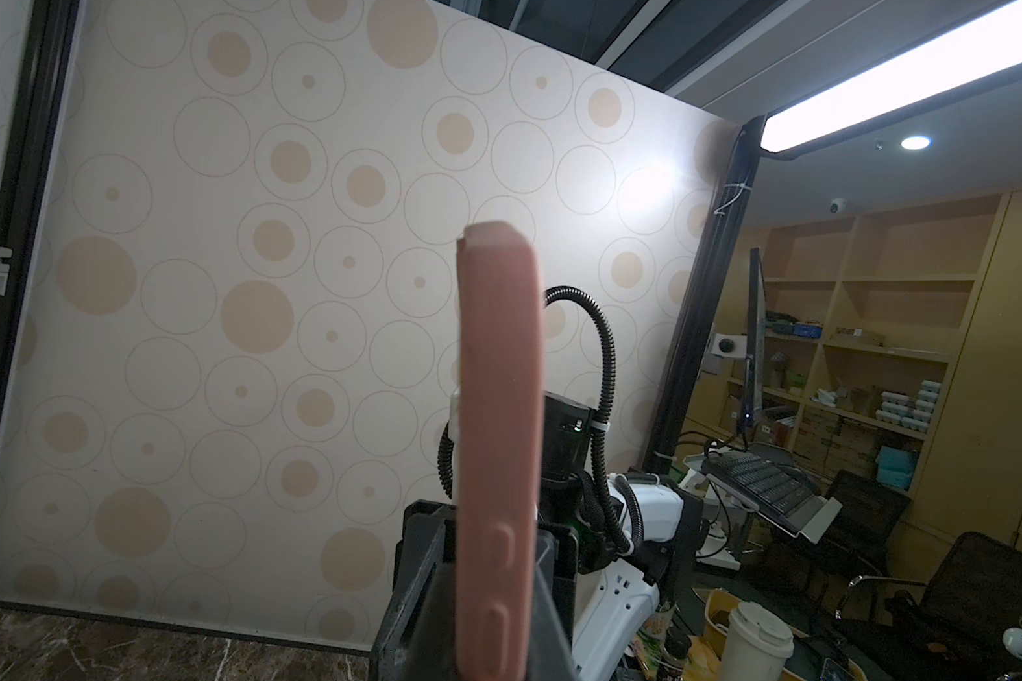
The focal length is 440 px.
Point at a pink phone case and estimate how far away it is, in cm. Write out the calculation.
Position in the image: (499, 271)
Opposite edges: (459, 472), (539, 473)
Size in the image = sqrt((539 - 459)^2 + (473 - 472)^2) = 80 px
Real size: about 1.1 cm
Depth = focal length * real size / size in the image = 440 * 1.1 / 80 = 6.1 cm
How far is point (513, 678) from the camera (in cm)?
6.4
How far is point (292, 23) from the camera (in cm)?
63.3
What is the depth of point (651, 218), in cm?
74.6
